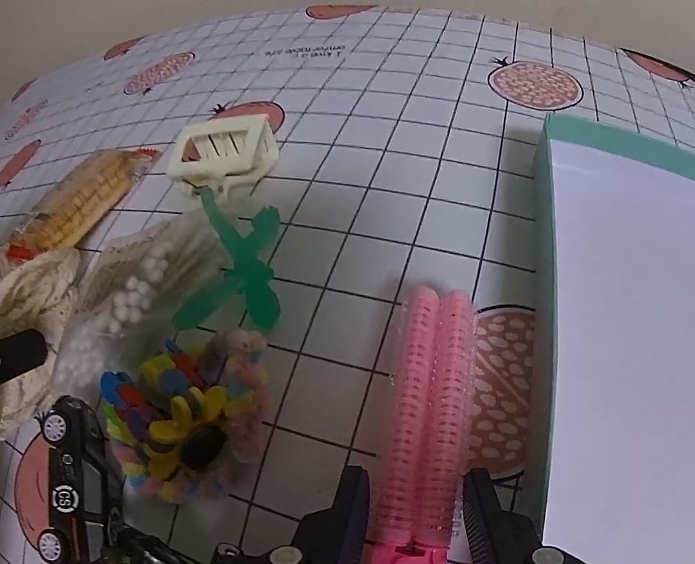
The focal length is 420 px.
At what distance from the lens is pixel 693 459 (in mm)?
106

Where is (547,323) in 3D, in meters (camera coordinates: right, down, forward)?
(0.064, 0.012, 0.124)

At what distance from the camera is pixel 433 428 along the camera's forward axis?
0.110m

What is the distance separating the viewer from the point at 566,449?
12.0cm

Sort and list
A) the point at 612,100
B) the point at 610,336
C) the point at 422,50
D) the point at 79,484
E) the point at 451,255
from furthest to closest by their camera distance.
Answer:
the point at 422,50 → the point at 612,100 → the point at 451,255 → the point at 610,336 → the point at 79,484

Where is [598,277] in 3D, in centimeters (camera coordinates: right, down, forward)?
(10.3, -0.6, 15.3)

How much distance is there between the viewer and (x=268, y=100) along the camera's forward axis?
0.853ft

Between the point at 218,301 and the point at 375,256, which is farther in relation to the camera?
the point at 375,256

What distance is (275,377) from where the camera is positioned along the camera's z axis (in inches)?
6.03

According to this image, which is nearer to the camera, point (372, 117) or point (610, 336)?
point (610, 336)

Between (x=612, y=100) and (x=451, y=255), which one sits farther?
(x=612, y=100)

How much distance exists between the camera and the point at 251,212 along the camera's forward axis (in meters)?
0.202

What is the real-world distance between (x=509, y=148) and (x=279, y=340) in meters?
0.152

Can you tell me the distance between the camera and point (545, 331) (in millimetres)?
125

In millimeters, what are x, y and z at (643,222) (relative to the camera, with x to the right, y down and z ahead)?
(140, -36, 165)

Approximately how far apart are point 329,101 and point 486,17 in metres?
0.189

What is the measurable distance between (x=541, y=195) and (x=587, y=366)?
0.074m

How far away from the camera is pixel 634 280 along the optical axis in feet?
0.491

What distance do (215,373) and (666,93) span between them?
1.176 feet

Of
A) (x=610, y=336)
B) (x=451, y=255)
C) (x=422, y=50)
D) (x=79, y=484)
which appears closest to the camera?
(x=79, y=484)

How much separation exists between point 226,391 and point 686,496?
17.0 cm

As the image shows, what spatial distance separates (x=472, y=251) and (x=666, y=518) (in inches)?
5.23

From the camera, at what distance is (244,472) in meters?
0.134
